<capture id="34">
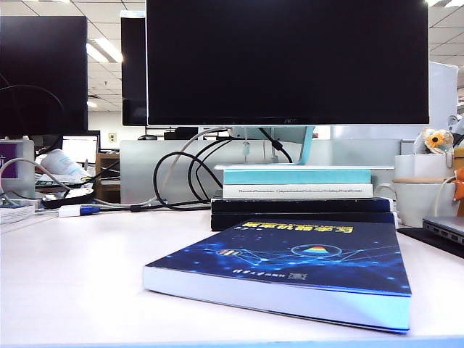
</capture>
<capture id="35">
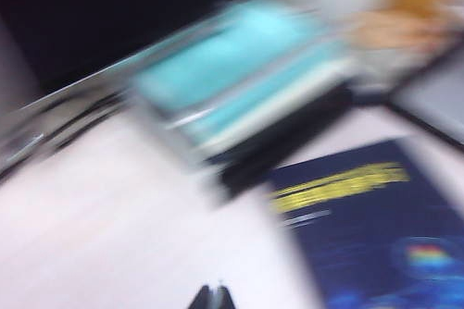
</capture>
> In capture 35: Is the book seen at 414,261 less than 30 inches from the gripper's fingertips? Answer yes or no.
yes
